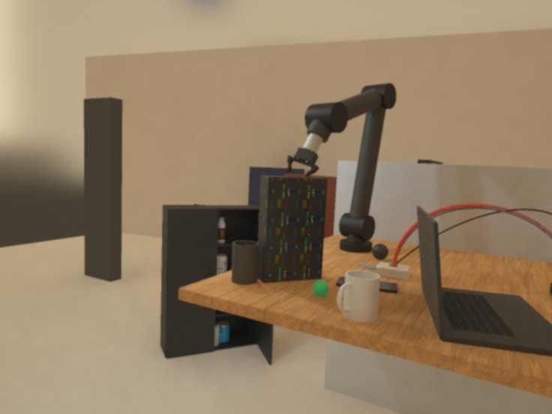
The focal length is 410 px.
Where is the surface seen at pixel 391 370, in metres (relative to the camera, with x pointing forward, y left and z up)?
(1.846, -0.521, -0.739)

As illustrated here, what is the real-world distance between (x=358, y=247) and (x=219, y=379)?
107.1cm

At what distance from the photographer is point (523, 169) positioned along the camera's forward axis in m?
1.548

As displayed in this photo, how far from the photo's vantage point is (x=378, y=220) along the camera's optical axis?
1832mm

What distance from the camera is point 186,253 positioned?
2.217 metres

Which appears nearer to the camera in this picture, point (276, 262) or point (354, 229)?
point (276, 262)

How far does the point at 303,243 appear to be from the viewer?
1120 millimetres

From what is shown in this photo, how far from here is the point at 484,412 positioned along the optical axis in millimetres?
1670

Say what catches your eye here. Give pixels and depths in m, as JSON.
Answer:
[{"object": "ball", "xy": [320, 289], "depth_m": 0.977}, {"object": "mug", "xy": [244, 262], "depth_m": 1.061}, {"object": "laptop", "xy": [483, 310], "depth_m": 0.915}]

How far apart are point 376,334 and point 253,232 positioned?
176.1 cm

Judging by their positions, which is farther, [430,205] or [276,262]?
[430,205]

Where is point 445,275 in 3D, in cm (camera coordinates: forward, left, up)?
(125.9, -51.8, -21.1)

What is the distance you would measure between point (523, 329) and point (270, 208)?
0.615 meters

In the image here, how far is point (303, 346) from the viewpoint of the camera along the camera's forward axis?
2.472m

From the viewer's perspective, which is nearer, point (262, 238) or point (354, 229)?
point (262, 238)

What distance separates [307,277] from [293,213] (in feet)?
0.608

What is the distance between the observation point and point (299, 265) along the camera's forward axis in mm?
1123

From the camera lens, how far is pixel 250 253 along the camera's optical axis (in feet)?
3.481
